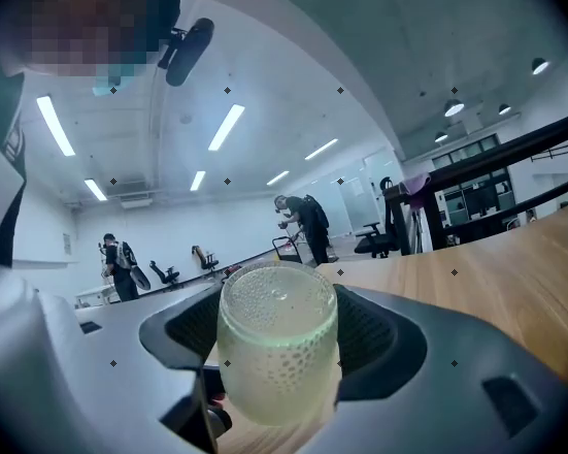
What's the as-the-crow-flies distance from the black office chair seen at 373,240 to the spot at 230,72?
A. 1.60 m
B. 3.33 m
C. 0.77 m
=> B
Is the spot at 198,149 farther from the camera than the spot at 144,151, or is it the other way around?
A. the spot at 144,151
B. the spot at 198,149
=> B
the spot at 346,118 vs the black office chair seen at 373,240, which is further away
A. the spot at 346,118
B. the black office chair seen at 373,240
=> A
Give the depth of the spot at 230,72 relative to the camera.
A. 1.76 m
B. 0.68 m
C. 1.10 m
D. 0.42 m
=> A
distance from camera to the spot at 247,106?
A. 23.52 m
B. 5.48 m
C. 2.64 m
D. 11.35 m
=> C
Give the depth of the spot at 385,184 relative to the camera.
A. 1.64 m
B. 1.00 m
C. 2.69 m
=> A
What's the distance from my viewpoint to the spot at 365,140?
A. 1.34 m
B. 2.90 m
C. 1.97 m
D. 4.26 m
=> D
